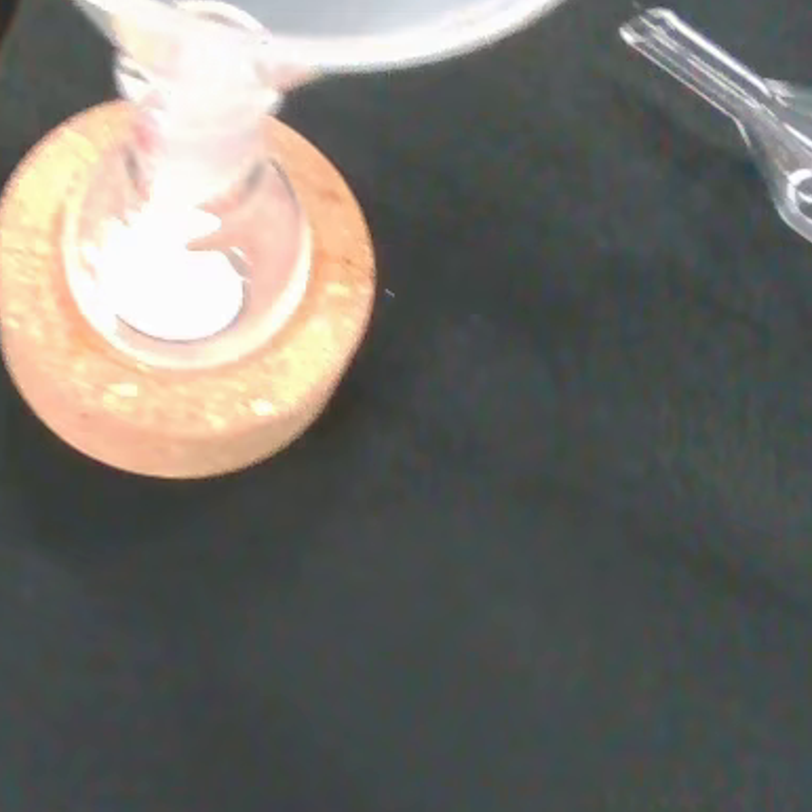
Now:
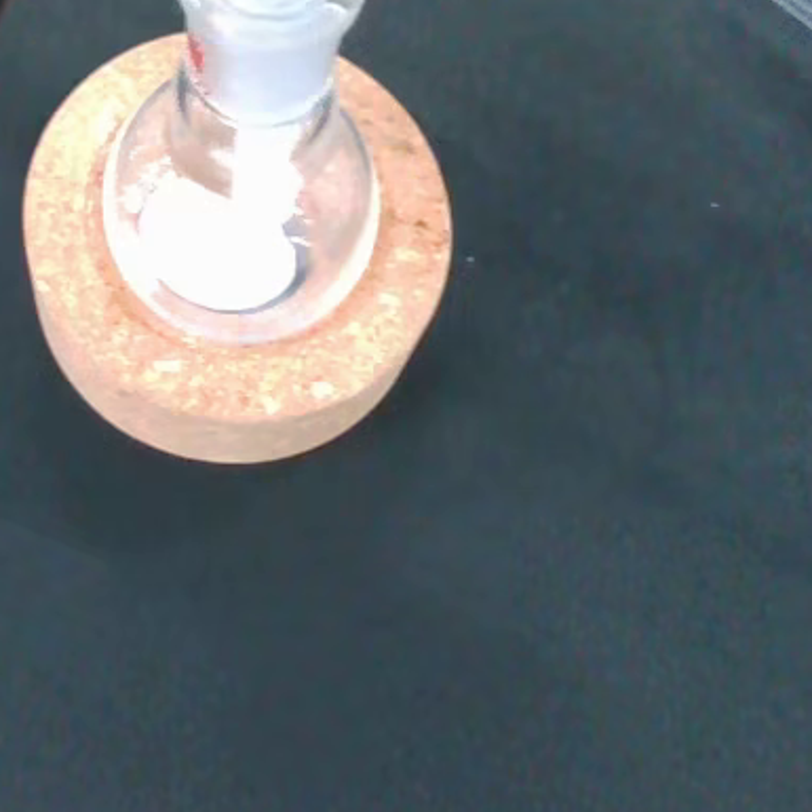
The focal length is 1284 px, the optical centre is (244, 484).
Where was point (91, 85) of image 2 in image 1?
[50, 143]
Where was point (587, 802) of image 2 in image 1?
[507, 773]
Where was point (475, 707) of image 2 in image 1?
[405, 691]
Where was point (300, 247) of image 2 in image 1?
[243, 283]
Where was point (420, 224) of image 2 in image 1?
[346, 262]
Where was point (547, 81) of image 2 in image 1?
[452, 133]
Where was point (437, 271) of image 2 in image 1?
[362, 302]
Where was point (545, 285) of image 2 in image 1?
[456, 315]
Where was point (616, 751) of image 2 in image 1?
[531, 727]
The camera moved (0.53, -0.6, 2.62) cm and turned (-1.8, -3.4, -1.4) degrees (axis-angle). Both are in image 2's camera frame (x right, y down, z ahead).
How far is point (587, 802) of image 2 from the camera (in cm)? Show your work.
Match in image 1: (507, 773)
Lens distortion: small
Without the rotation = (507, 773) rotated by (1.8, 3.4, 1.4) degrees = (579, 742)
Disparity in y = 742 - 802 = -60 px
Pixels from centre = 742 - 484 = 258 px
Depth = (focal length × move down - pixels from centre × move ahead) / disparity = (1284 × (-0.6) - 258 × 2.62) / (-60) = (-770.4 - 675.96) / (-60) = -1446.36 / (-60) = 24.1 cm
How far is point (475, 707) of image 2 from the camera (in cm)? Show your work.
Match in image 1: (405, 691)
Lens distortion: small
Without the rotation = (405, 691) rotated by (1.8, 3.4, 1.4) degrees = (477, 656)
Disparity in y = 656 - 707 = -51 px
Pixels from centre = 656 - 484 = 172 px
Depth = (focal length × move down - pixels from centre × move ahead) / disparity = (1284 × (-0.6) - 172 × 2.62) / (-51) = (-770.4 - 450.64) / (-51) = -1221.04 / (-51) = 23.9 cm
